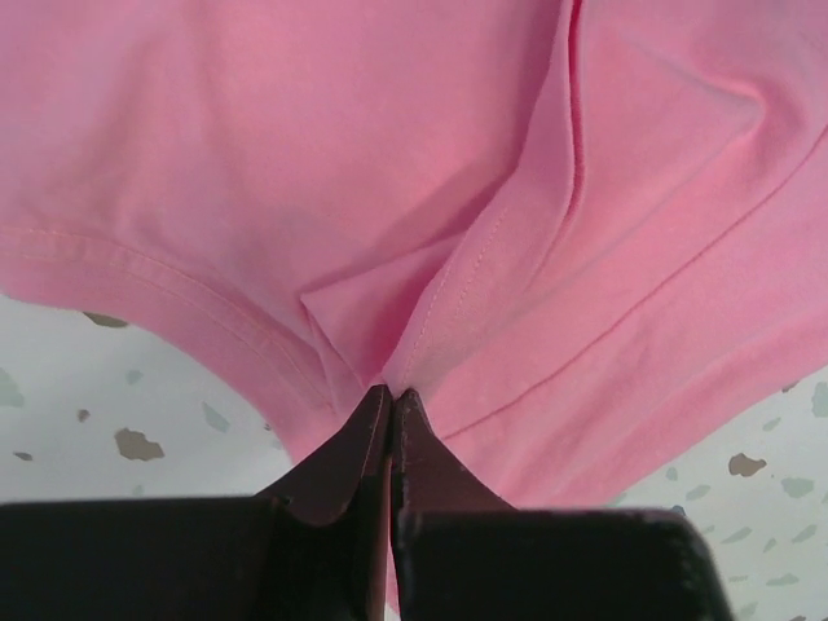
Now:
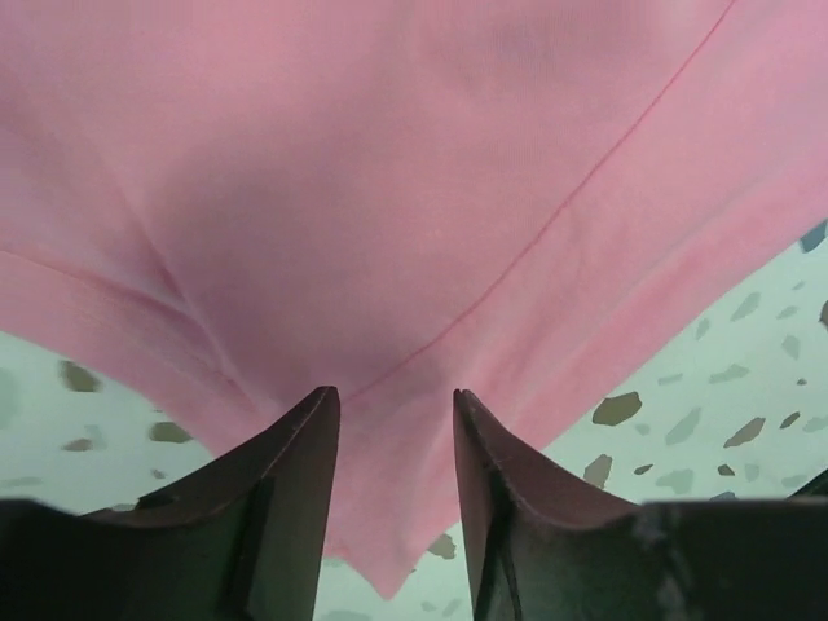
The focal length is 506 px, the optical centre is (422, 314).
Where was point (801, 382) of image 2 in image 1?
out of view
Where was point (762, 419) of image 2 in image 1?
[804, 619]
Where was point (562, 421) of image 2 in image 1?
hidden
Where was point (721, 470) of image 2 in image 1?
out of view
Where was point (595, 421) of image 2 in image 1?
hidden
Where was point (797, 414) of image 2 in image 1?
out of view
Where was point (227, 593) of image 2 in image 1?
on the gripper
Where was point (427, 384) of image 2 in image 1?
hidden
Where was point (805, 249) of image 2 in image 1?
out of view
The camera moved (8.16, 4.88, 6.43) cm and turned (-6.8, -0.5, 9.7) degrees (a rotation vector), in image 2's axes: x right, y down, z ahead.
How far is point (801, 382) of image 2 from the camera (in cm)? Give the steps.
Match in image 1: out of view, so can't triangulate
Depth ≈ 21.7 cm
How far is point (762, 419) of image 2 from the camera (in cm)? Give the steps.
Match in image 1: (804, 619)
Lens distortion: small
With the camera's turn undone = (804, 619) rotated by (6.8, 0.5, -9.7) degrees = (829, 480)
Disparity in x = 829 - 762 = 67 px
Pixels from centre = 829 - 422 = 407 px
Depth = (focal length * move right - pixels from centre * move ahead) / disparity = (506 * 8.16 - 407 * 6.43) / 67 = (4128.96 - 2617.01) / 67 = 1511.95 / 67 = 22.6 cm
